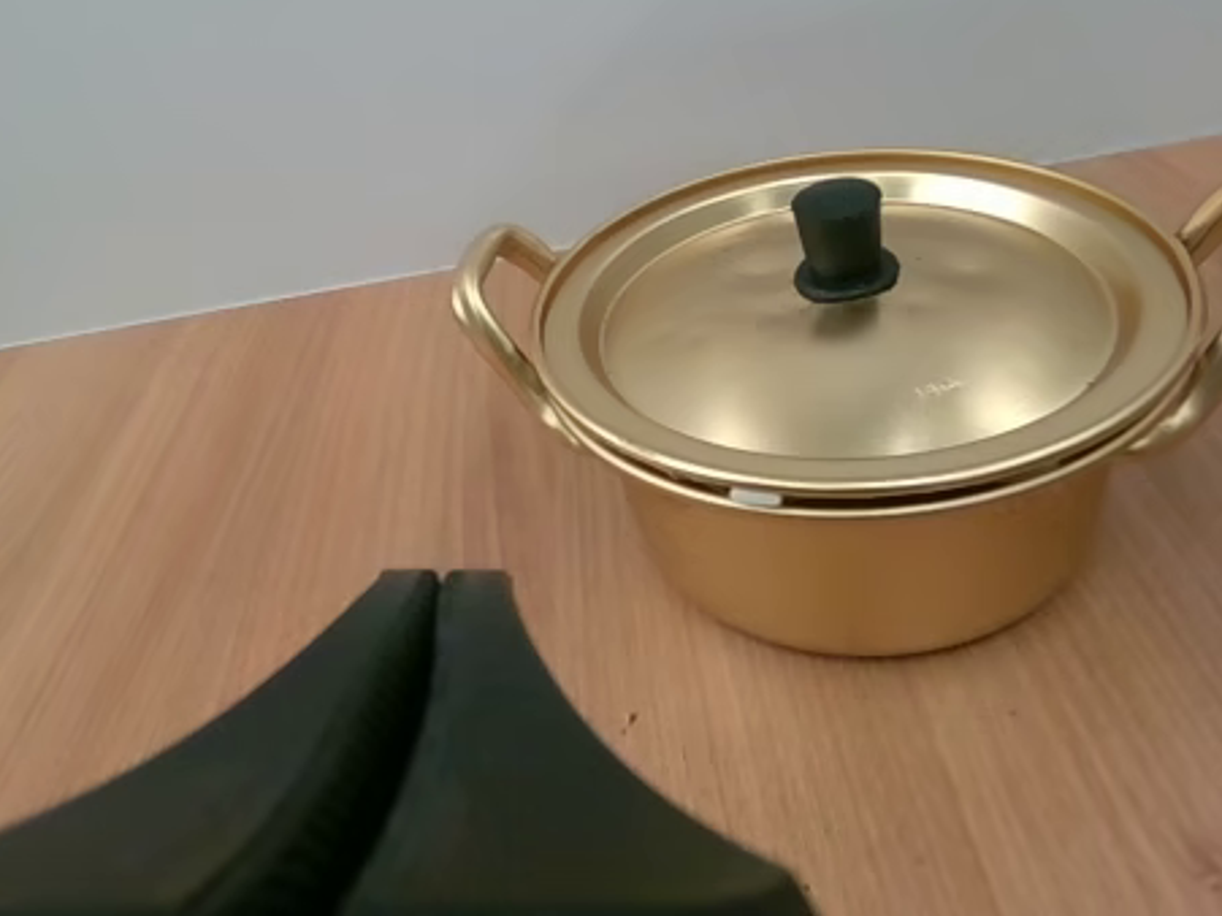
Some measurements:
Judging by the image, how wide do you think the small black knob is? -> 21 millimeters
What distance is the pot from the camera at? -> 231 millimeters
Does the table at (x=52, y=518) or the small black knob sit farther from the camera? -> The table
